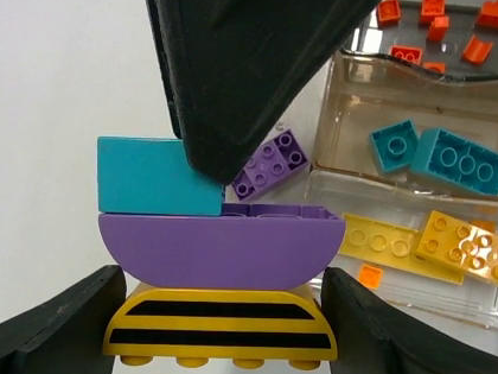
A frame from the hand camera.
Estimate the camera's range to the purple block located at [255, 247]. Approximately 5 in
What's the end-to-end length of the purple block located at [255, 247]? Approximately 2 in
